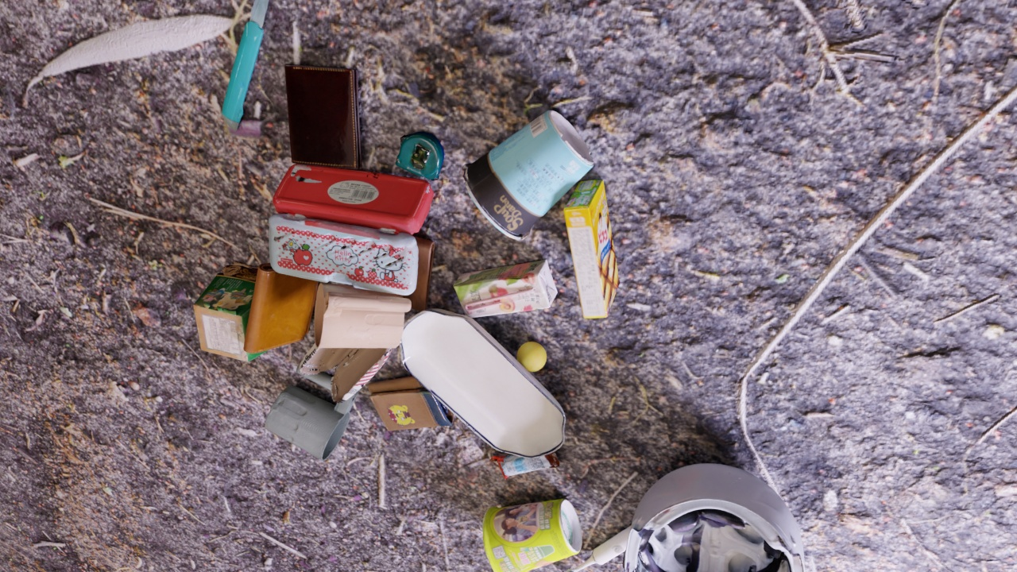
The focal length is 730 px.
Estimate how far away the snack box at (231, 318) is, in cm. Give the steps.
Opposite edges: (233, 263), (238, 360)
Actual size ≈ 13.9 cm
Size in pixels = √((238 − 233)² + (360 − 263)²) = 97 px
Depth = focal length × actual size / size in pixels = 730 × 13.9 / 97 = 104.6 cm
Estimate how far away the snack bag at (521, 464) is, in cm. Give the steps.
Opposite edges: (491, 459), (557, 457)
Actual size ≈ 9.8 cm
Size in pixels = √((557 − 491)² + (459 − 457)²) = 66 px
Depth = focal length × actual size / size in pixels = 730 × 9.8 / 66 = 108.4 cm
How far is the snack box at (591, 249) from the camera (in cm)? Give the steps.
Opposite edges: (582, 180), (603, 318)
Actual size ≈ 16.2 cm
Size in pixels = √((603 − 582)² + (318 − 180)²) = 140 px
Depth = focal length × actual size / size in pixels = 730 × 16.2 / 140 = 84.5 cm
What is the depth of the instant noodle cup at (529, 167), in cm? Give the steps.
Opposite edges: (481, 213), (581, 137)
Actual size ≈ 14.1 cm
Size in pixels = √((581 − 481)² + (213 − 137)²) = 126 px
Depth = focal length × actual size / size in pixels = 730 × 14.1 / 126 = 81.7 cm
